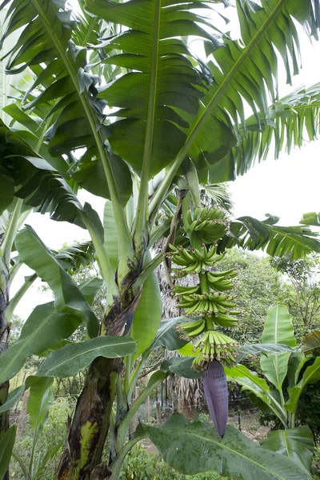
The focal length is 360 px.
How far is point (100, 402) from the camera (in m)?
1.666
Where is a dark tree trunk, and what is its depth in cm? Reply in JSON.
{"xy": [96, 404], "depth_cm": 165.9}
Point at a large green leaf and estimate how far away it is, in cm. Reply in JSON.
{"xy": [219, 452], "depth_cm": 180.5}
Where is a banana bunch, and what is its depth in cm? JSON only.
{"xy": [208, 287], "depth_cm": 144.5}
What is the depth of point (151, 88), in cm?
180.6
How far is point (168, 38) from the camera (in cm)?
167.7
